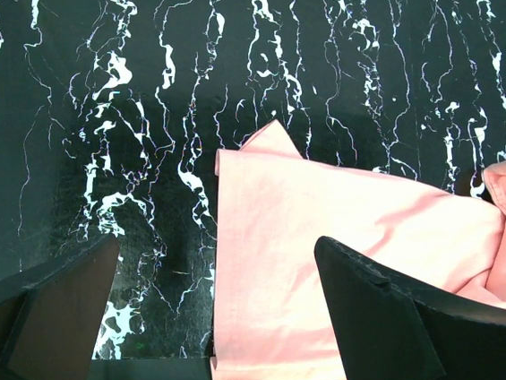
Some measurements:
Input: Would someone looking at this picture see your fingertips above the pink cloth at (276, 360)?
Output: yes
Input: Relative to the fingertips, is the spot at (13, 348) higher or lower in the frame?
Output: lower
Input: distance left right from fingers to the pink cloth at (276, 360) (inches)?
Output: 2.2 inches right
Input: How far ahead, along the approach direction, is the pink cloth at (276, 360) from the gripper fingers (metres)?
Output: 0.021 metres
